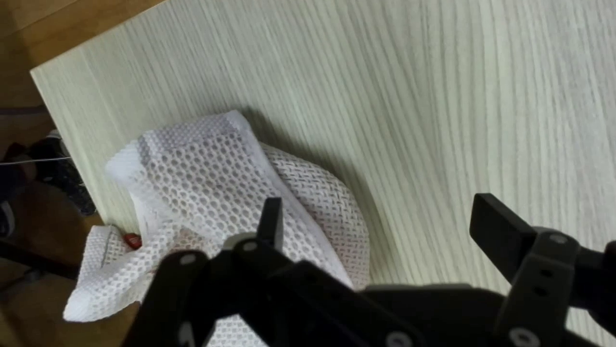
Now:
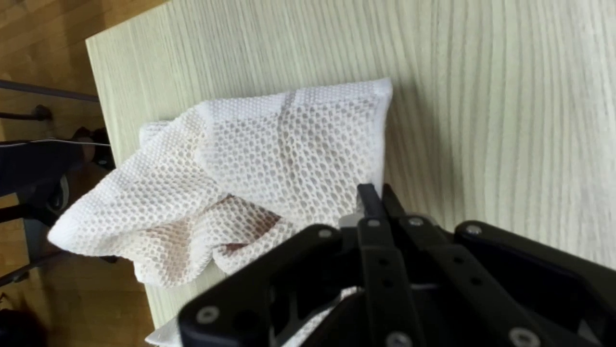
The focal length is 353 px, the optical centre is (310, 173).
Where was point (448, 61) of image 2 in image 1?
[442, 63]
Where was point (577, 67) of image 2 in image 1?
[566, 58]
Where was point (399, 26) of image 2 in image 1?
[389, 31]
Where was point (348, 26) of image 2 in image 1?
[335, 35]
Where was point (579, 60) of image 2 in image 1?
[566, 52]
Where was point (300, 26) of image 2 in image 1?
[283, 39]
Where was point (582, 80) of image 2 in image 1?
[570, 70]
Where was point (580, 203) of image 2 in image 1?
[576, 184]
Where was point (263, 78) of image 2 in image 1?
[249, 96]
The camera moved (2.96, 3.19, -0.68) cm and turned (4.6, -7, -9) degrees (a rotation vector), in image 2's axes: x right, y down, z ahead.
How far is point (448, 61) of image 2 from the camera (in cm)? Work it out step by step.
In image 1: (442, 63)
Lens distortion: small
With the camera's turn undone = (442, 63) rotated by (-4.6, 7, 9) degrees = (505, 114)
Disparity in x = 505 - 448 = 57 px
Pixels from centre = 505 - 310 = 195 px
Depth = (focal length · move right - pixels from centre · move ahead) / disparity = (353 · 2.96 - 195 · (-0.68)) / 57 = (1044.88 - (-132.6)) / 57 = 1177.48 / 57 = 20.7 cm
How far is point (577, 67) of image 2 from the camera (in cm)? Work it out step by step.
In image 1: (566, 58)
Lens distortion: small
With the camera's turn undone = (566, 58) rotated by (-4.6, 7, 9) degrees = (647, 126)
Disparity in x = 647 - 577 = 70 px
Pixels from centre = 647 - 310 = 337 px
Depth = (focal length · move right - pixels from centre · move ahead) / disparity = (353 · 2.96 - 337 · (-0.68)) / 70 = (1044.88 - (-229.16)) / 70 = 1274.04 / 70 = 18.2 cm
